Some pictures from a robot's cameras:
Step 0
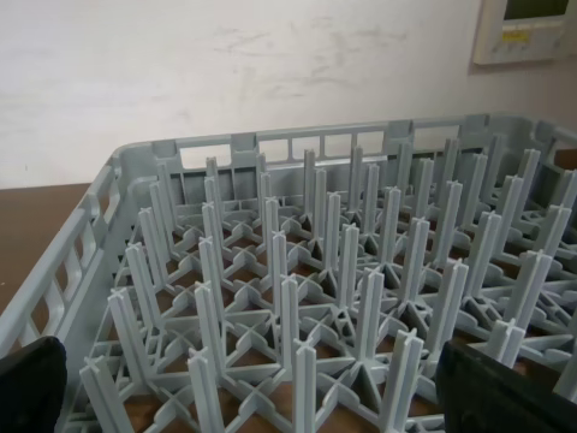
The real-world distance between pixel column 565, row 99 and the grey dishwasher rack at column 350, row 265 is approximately 54.1 centimetres.
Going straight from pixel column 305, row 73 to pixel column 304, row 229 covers 24.5 centimetres.
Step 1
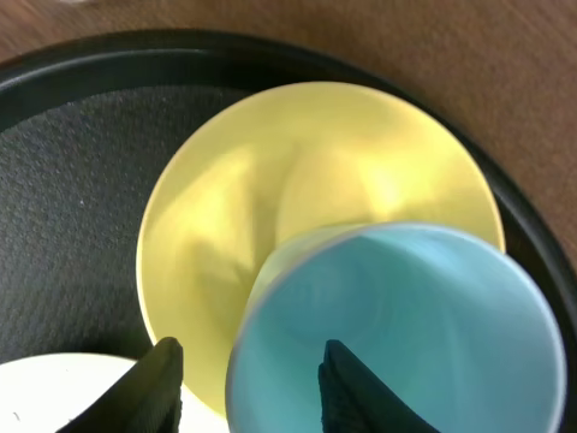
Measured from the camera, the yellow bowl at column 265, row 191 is 16.8 centimetres away.
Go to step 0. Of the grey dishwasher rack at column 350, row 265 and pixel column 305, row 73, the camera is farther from pixel column 305, row 73.
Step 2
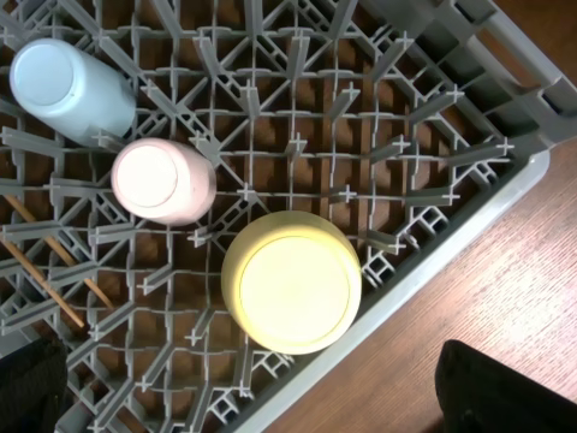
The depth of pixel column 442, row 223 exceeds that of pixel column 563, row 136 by 5.6 centimetres.
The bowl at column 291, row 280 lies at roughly 29.3 centimetres from the camera.
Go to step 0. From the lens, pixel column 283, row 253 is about 29.2 centimetres away.
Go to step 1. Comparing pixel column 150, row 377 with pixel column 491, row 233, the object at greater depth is pixel column 491, row 233.
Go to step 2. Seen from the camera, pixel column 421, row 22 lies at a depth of 34.1 centimetres.
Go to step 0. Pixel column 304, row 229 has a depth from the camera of 45.8 centimetres.
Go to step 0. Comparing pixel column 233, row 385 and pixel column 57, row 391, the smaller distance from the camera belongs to pixel column 57, row 391.
